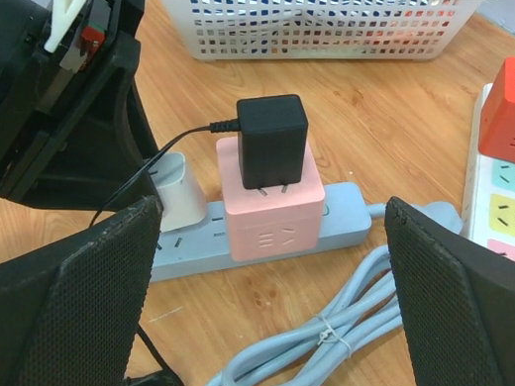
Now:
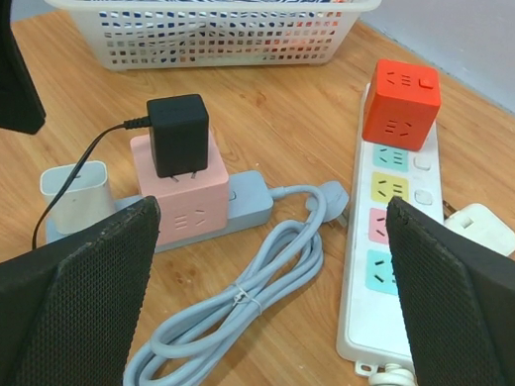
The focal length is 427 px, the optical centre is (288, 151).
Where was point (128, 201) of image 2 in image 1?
[208, 207]
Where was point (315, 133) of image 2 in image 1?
[419, 140]
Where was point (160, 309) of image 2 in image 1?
[235, 332]
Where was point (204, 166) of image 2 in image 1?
[297, 179]
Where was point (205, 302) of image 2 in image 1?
[286, 334]
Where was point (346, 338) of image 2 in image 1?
out of view
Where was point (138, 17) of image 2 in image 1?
[230, 3]
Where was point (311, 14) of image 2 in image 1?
[422, 2]
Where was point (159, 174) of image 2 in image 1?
[246, 185]
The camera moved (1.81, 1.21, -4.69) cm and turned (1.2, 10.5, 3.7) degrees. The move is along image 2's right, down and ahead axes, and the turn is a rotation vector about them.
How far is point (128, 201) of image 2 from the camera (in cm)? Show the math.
Match in image 1: (208, 207)
Lens distortion: small
With the camera's turn undone = (208, 207) rotated by (-1.2, -10.5, -3.7) degrees = (127, 227)
Disparity in y = 227 - 201 = 26 px
Pixels from centre = 227 - 151 = 76 px
Depth = (focal length × move down - pixels from centre × move ahead) / disparity = (427 × 1.21 - 76 × (-4.69)) / 26 = (516.67 - (-356.44)) / 26 = 873.11 / 26 = 33.6 cm
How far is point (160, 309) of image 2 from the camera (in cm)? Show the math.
Match in image 1: (235, 332)
Lens distortion: small
With the camera's turn undone = (235, 332) rotated by (-1.2, -10.5, -3.7) degrees = (165, 356)
Disparity in y = 356 - 309 = 47 px
Pixels from centre = 356 - 151 = 205 px
Depth = (focal length × move down - pixels from centre × move ahead) / disparity = (427 × 1.21 - 205 × (-4.69)) / 47 = (516.67 - (-961.45)) / 47 = 1478.12 / 47 = 31.4 cm
